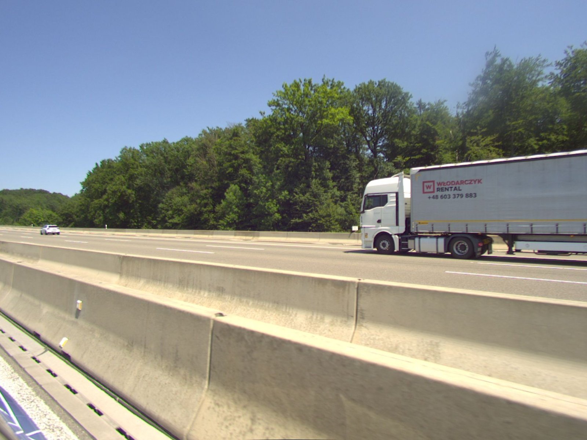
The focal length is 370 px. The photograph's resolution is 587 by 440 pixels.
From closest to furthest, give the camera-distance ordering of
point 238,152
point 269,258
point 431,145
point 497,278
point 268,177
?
point 497,278 → point 269,258 → point 268,177 → point 238,152 → point 431,145

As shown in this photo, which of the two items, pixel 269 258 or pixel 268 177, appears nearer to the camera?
pixel 269 258

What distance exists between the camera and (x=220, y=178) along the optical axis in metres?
70.3

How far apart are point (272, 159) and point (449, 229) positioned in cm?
4755

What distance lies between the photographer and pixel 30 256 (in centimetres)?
1254

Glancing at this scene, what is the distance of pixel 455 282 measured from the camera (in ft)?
30.5

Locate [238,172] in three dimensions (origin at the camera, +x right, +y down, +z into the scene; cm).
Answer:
(-1021, -858, 6788)

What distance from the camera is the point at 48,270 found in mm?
10699

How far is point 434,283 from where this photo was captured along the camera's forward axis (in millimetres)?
9082

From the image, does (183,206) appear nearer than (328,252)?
No

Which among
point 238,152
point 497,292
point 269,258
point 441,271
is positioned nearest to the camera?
point 497,292

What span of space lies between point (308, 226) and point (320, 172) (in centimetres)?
928

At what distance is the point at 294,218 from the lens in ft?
202

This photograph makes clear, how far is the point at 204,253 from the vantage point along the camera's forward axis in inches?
765

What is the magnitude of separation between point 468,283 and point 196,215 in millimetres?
66980

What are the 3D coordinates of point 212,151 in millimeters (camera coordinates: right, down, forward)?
(-16067, -13131, 72186)

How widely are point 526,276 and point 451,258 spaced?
19.2 ft

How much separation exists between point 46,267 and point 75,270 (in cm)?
242

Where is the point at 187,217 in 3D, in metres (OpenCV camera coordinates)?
(-21.65, -0.55, 74.87)

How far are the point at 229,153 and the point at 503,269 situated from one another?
60.7 m

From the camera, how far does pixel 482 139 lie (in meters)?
46.6

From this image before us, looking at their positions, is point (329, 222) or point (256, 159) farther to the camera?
point (256, 159)

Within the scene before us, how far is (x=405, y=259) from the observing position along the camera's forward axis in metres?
15.9
